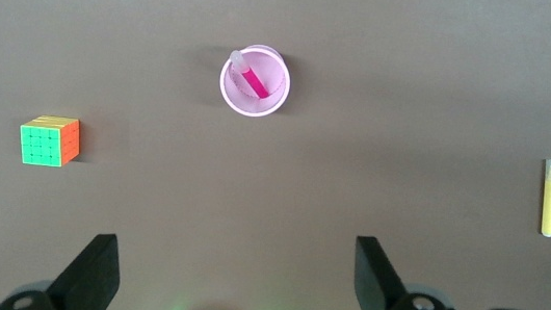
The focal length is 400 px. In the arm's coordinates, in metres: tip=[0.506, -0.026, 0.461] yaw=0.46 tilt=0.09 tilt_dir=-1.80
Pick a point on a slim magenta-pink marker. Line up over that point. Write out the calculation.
Slim magenta-pink marker: at (252, 79)
Going straight down, the gripper lands at: (270, 112)
Gap right in the image: about -0.026 m
Gap up in the image: about 0.040 m
Image right, in the arm's axes = (cos(yaw), sin(yaw)) = (cos(0.46), sin(0.46)) = (0.896, 0.444)
Image up, in the arm's axes = (-sin(yaw), cos(yaw)) = (-0.444, 0.896)
Move = gap right * image right + gap up * image up = -0.026 * (0.896, 0.444) + 0.040 * (-0.444, 0.896) = (-0.041, 0.024) m
New position = tip + move = (0.506, -0.026) + (-0.041, 0.024) = (0.465, -0.002) m
Length of the move = sqrt((-0.041)^2 + 0.024^2) = 0.048 m
Lined up to begin with (within 0.02 m)? 0.048 >= 0.02, so no
